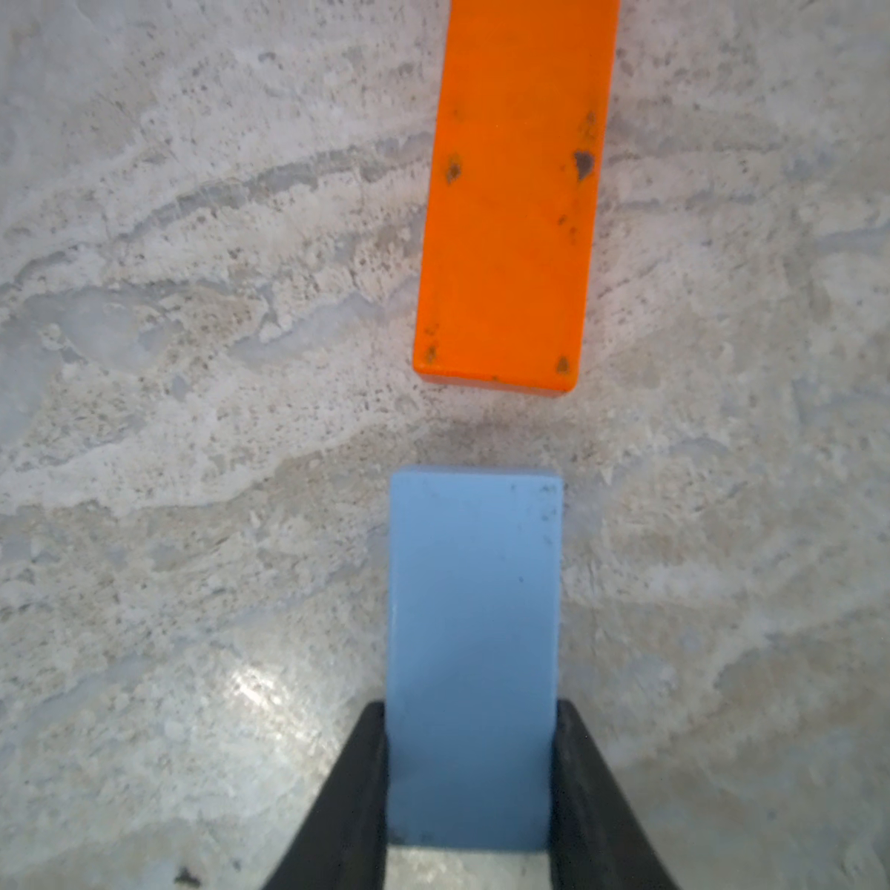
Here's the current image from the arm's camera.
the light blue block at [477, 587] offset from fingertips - left 0.0 centimetres / up 3.0 centimetres / forward 0.3 centimetres
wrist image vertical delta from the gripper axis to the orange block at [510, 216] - up 8.2 centimetres
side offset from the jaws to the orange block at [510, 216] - right 0.5 centimetres
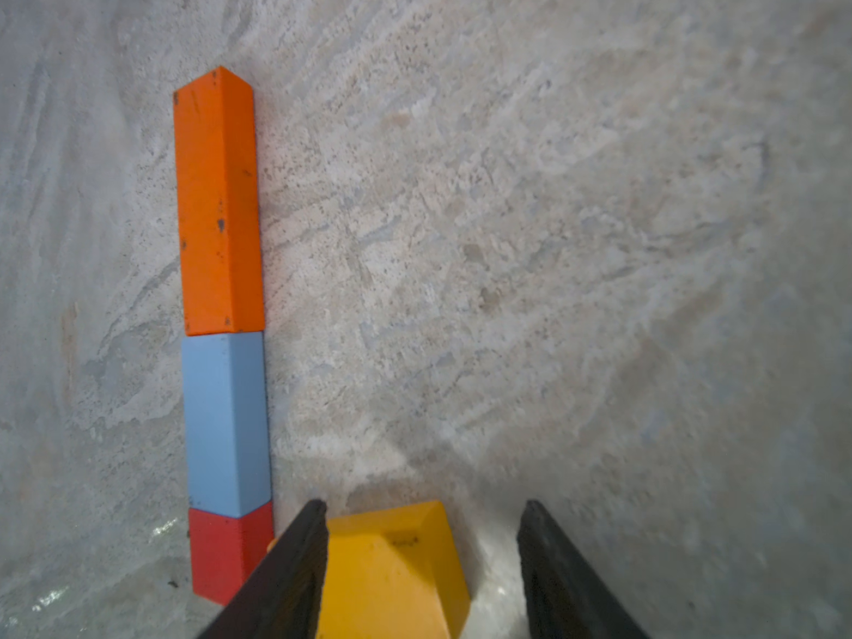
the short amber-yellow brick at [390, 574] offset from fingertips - left 1.0 centimetres / down 1.5 centimetres / back 0.4 centimetres
